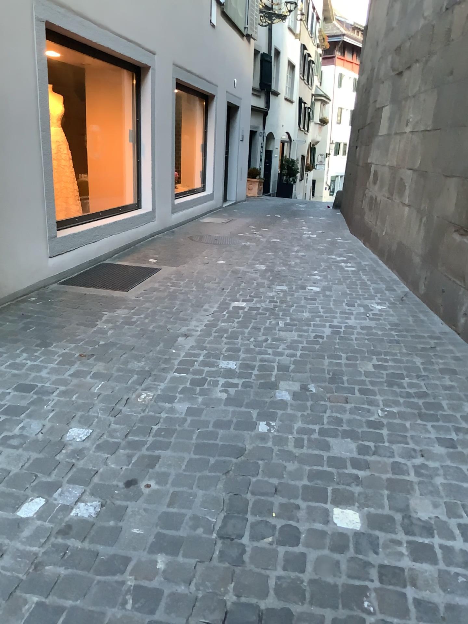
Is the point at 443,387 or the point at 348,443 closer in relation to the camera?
the point at 348,443

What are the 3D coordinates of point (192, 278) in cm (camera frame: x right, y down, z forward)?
(-38, -26, 491)

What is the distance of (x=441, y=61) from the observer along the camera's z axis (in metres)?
4.38

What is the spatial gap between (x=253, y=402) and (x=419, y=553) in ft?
3.65

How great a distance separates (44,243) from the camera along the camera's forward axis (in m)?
4.15

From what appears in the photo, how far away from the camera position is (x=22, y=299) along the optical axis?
13.1 feet

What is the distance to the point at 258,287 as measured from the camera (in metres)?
4.62

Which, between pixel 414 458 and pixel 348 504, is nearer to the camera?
pixel 348 504

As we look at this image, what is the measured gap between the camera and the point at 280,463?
2.08m

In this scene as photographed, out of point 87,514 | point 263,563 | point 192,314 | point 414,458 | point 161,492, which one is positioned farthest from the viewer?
point 192,314

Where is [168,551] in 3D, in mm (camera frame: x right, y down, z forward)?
(-205, 775, 1635)

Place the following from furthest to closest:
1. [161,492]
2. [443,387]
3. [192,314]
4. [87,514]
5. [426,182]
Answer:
[426,182] → [192,314] → [443,387] → [161,492] → [87,514]

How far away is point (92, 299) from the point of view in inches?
161

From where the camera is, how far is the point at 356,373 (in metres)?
2.90

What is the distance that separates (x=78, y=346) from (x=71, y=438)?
104 cm

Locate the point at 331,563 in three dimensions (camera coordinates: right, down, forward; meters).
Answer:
(0.30, 0.79, 1.59)

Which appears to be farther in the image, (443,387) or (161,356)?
(161,356)

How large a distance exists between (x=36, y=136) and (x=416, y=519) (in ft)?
11.7

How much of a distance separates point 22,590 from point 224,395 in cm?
134

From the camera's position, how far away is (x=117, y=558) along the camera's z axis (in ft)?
5.28

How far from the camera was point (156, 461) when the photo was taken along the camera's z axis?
6.91 ft

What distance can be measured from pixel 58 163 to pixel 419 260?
3173mm

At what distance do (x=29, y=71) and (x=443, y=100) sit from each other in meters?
3.27
